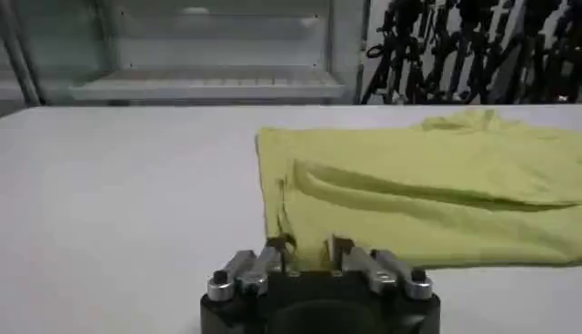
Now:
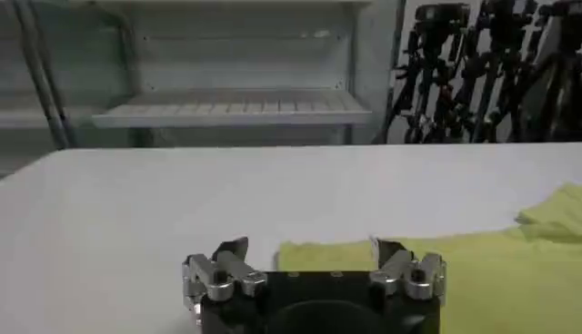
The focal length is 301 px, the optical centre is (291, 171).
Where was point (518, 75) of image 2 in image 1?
[487, 56]
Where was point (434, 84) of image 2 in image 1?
[405, 60]
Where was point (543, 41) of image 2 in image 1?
[510, 23]
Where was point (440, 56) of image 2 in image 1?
[412, 34]
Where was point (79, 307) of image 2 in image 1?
[53, 212]
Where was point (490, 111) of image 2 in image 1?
[460, 90]
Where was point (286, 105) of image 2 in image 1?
[264, 81]
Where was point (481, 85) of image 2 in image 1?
[451, 64]
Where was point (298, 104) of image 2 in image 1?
[276, 80]
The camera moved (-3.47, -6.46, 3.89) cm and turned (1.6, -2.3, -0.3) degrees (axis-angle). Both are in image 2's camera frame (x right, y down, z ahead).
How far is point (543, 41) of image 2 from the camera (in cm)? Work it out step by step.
Same point in image 1: (510, 23)
Lens distortion: small
Without the rotation = (510, 23) rotated by (-1.6, 2.3, 0.3) degrees = (527, 30)
Parallax in x = 527 − 543 = -16 px
Pixels from centre = 527 − 291 = 236 px
Depth = (focal length × move right − pixels from centre × move ahead) ÷ parallax = (301 × (-3.47) − 236 × 3.89) ÷ (-16) = (-1044.47 − 918.04) ÷ (-16) = -1962.51 ÷ (-16) = 122.7 cm
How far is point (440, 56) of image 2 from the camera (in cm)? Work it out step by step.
Same point in image 1: (412, 34)
Lens distortion: small
Without the rotation = (412, 34) rotated by (-1.6, 2.3, 0.3) degrees = (425, 42)
Parallax in x = 425 − 440 = -15 px
Pixels from centre = 425 − 291 = 134 px
Depth = (focal length × move right − pixels from centre × move ahead) ÷ parallax = (301 × (-3.47) − 134 × 3.89) ÷ (-15) = (-1044.47 − 521.26) ÷ (-15) = -1565.73 ÷ (-15) = 104.4 cm
